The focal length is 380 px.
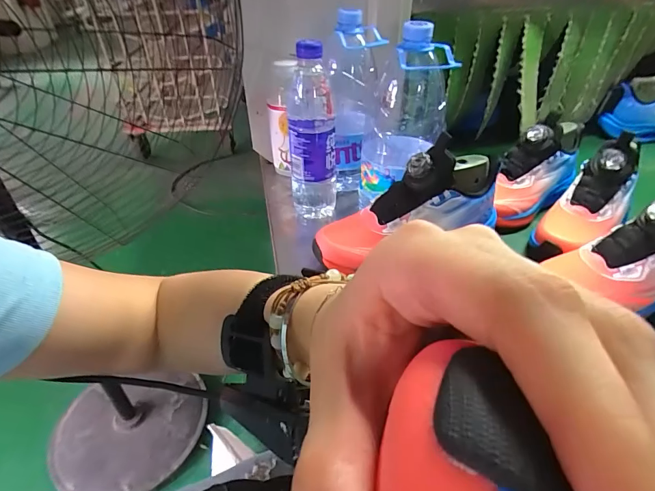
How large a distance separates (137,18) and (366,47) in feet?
5.688

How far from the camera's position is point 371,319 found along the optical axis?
0.353ft

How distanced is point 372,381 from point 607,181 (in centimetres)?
56.2

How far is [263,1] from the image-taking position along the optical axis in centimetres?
77.2

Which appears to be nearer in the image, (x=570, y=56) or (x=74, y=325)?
(x=74, y=325)

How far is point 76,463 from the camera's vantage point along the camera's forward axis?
3.081ft

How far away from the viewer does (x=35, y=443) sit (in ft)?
2.663

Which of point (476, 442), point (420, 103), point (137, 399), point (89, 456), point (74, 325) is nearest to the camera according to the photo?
point (476, 442)

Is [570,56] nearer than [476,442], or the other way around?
[476,442]

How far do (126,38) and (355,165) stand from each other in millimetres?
1824

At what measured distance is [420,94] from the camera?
0.457 metres

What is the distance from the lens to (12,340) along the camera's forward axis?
0.659ft

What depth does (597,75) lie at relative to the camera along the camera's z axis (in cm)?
72.9

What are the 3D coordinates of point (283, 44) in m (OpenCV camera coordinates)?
(-0.104, -0.473, 0.898)

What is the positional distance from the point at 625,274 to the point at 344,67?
1.405 feet

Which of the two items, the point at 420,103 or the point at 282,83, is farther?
the point at 282,83

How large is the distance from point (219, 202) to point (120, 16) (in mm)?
978

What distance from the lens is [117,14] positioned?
5.781ft

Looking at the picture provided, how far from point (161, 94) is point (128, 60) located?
0.682 feet

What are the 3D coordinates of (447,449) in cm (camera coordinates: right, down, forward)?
(2.0, 3.3, 6.2)

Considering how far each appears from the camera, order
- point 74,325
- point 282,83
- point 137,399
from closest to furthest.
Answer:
point 74,325
point 282,83
point 137,399

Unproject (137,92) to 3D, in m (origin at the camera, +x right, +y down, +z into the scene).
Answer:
(-1.000, -0.806, 2.012)

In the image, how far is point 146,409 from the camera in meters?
1.050
